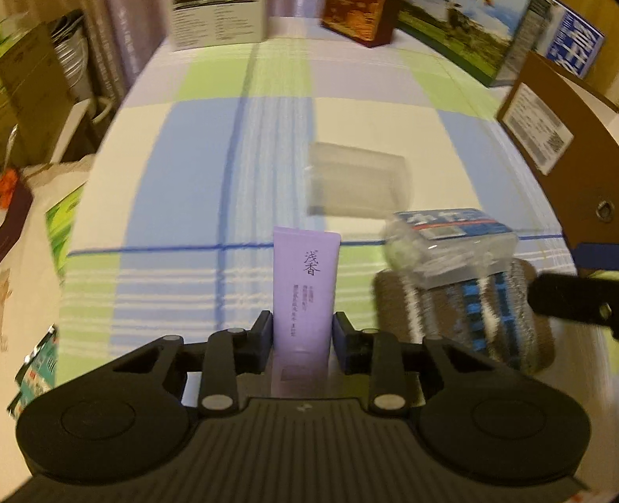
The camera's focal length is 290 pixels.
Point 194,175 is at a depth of 215 millimetres.
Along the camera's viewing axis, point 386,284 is 175 millimetres out.
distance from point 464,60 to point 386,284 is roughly 442 millimetres
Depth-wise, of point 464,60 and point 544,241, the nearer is point 544,241.
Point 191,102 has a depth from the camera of 257 millimetres.
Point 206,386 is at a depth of 66 millimetres.
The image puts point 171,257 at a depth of 183 millimetres.
